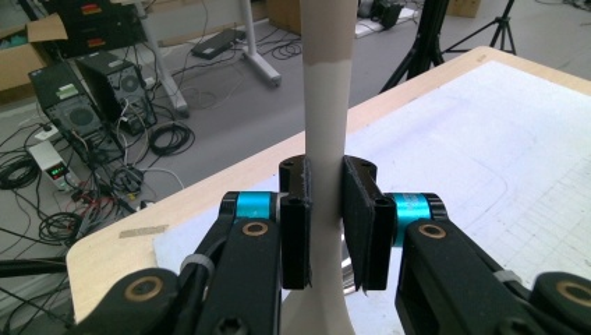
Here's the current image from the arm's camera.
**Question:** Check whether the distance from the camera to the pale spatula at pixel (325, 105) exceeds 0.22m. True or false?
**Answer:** False.

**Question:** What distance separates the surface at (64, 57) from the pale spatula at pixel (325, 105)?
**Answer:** Looks like 2.72m.

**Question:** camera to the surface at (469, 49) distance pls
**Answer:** About 2.06m.

